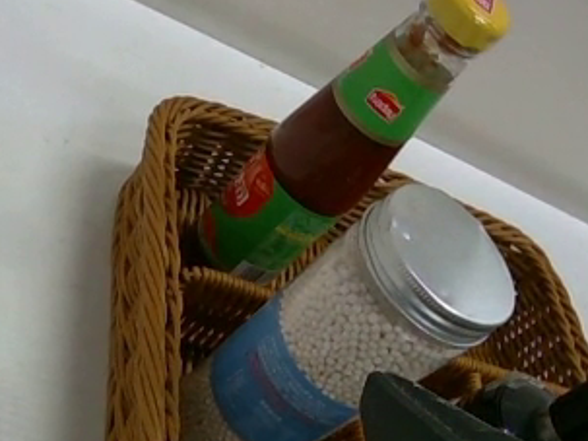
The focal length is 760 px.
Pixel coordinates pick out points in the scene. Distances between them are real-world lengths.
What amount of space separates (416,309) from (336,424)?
2.73 inches

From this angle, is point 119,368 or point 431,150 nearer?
point 119,368

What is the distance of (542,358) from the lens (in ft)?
1.60

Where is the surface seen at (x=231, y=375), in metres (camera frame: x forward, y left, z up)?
(0.302, 0.025, -0.063)

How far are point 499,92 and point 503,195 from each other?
88 mm

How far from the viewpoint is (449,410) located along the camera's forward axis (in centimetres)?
11.9

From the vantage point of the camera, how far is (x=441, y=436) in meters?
0.11

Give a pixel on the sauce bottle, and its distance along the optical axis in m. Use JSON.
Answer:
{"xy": [356, 119], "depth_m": 0.332}

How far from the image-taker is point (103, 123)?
450 millimetres

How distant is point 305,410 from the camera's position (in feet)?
0.93

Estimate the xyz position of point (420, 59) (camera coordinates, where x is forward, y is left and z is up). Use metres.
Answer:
(0.315, -0.048, 0.062)

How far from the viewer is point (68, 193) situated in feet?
1.31

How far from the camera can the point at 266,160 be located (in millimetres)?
361

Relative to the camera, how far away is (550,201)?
2.529 feet

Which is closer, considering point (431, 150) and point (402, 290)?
point (402, 290)

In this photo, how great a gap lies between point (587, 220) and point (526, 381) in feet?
1.71

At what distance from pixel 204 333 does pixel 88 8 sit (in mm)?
267

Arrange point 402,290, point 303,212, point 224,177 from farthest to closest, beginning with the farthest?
point 224,177
point 303,212
point 402,290
